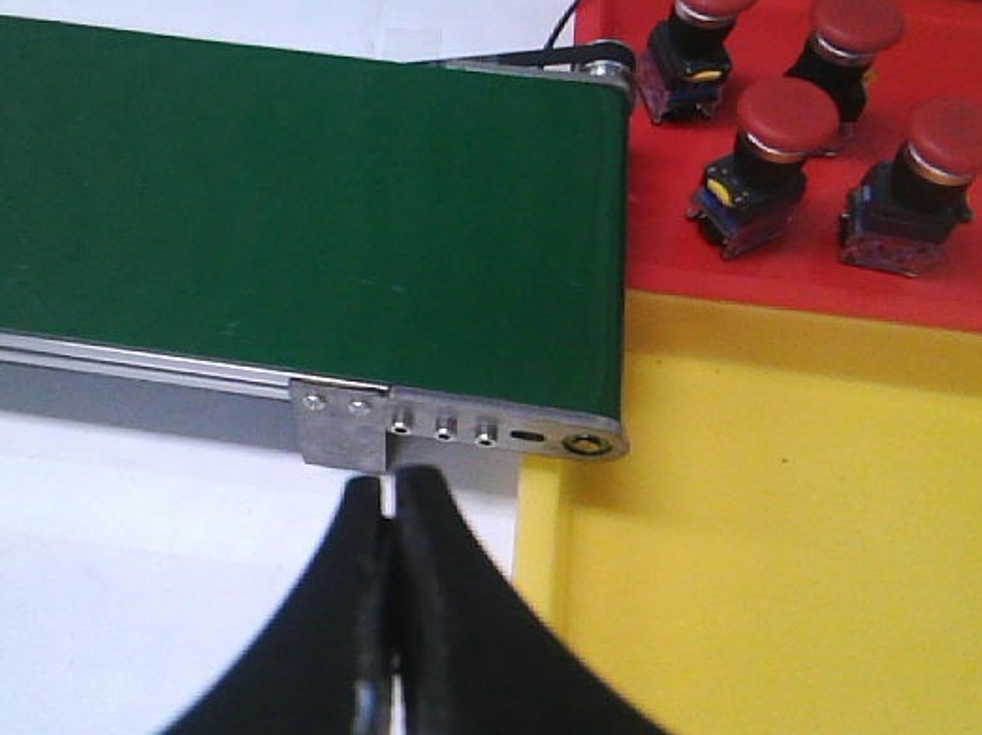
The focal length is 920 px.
Work out how much the end effector should move sideways and vertically to point at the red button at pixel (787, 115). Report lengths in millimetres. Leave out the unit. Positive means right and up.
+151, +8
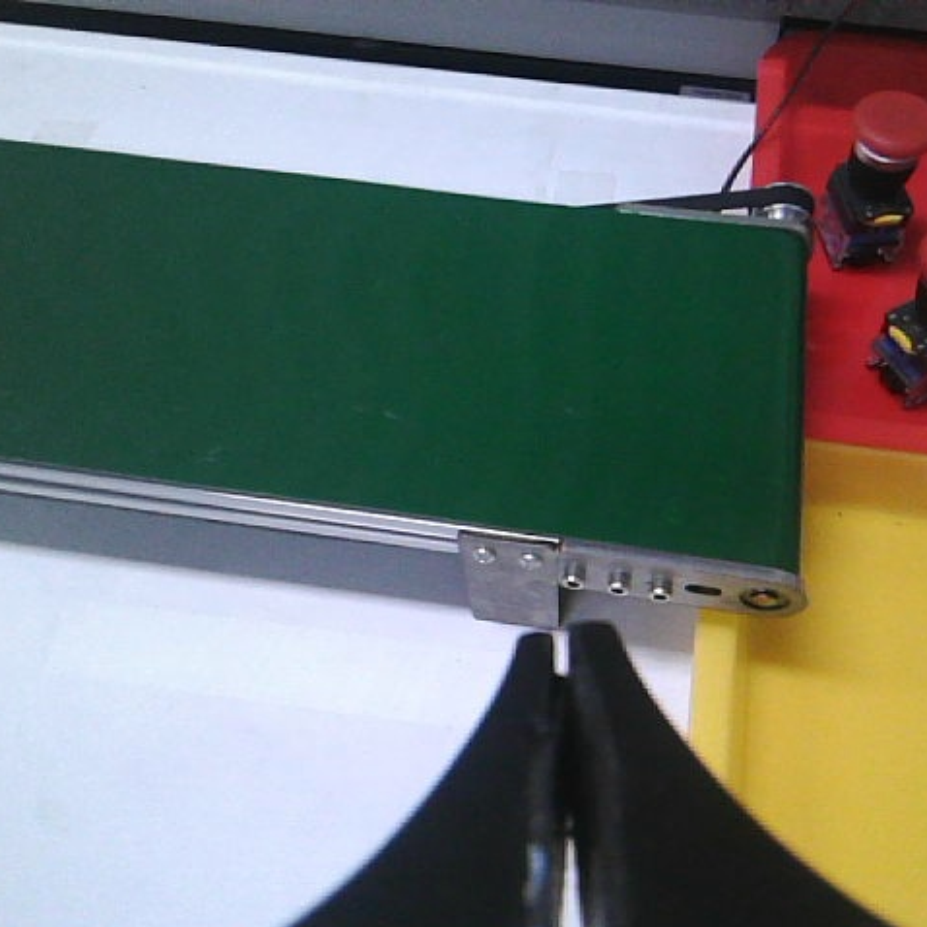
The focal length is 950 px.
Work out how much the end effector should move sideways and vertically to point at the red button at pixel (898, 125). Report lengths in millimetres. Leave out the unit. Use signs: + is right and up.
+139, +54
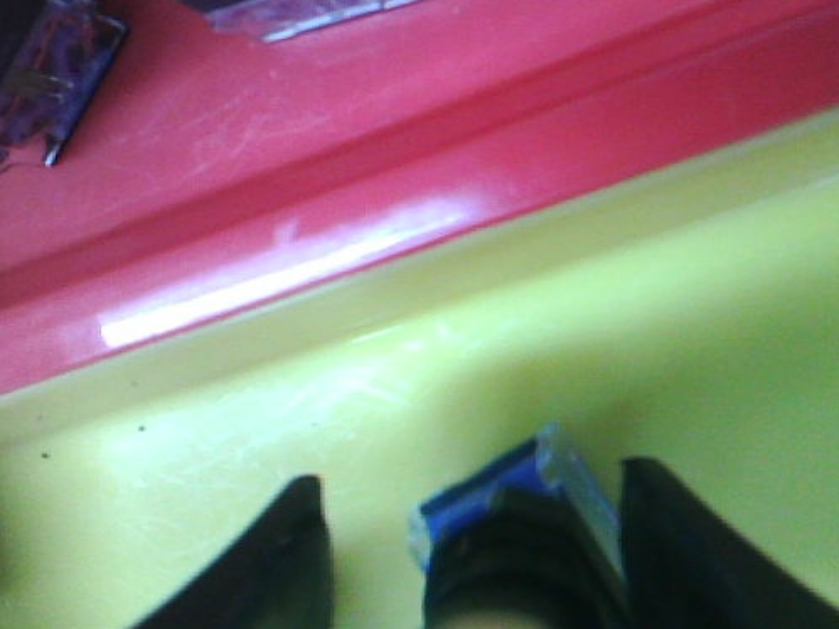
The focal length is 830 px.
Work out how much the end effector should move sideways and vertically to point at the yellow tray at pixel (772, 316). Report lengths in millimetres. Leave out the unit. Use signs: + is right and up.
+53, +16
